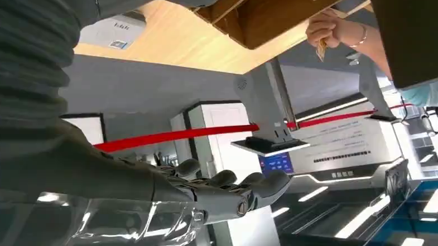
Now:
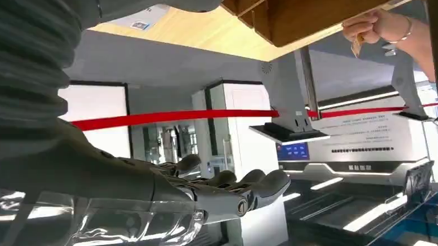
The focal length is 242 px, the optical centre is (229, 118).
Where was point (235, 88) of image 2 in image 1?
[213, 108]
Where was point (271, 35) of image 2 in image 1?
[244, 40]
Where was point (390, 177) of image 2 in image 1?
[371, 179]
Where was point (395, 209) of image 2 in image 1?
[380, 210]
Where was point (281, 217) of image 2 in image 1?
[273, 233]
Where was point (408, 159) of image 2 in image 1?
[385, 161]
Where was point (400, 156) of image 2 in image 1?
[378, 158]
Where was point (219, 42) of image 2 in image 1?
[195, 58]
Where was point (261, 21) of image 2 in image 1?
[234, 27]
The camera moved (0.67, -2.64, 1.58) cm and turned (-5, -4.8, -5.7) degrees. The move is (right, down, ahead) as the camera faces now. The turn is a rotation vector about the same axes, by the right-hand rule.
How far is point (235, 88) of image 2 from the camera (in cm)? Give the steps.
Match in image 1: (213, 108)
Lens distortion: small
Corrected for the turn = (213, 108) rotated by (5, 4.8, 5.7) degrees = (235, 86)
Disparity in y = 86 - 88 = -2 px, too small to triangulate
Estimated depth: about 390.8 cm
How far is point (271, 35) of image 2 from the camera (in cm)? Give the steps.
Match in image 1: (244, 40)
Lens distortion: small
Corrected for the turn = (244, 40) rotated by (5, 4.8, 5.7) degrees = (274, 18)
Disparity in y = 18 - 35 = -17 px
Pixels from centre = 18 - 118 = -100 px
Depth = (focal length * move down - pixels from centre * move ahead) / disparity = (242 * (-2.64) - (-100) * 1.58) / (-17) = (-638.88 - (-158)) / (-17) = -480.88 / (-17) = 28.3 cm
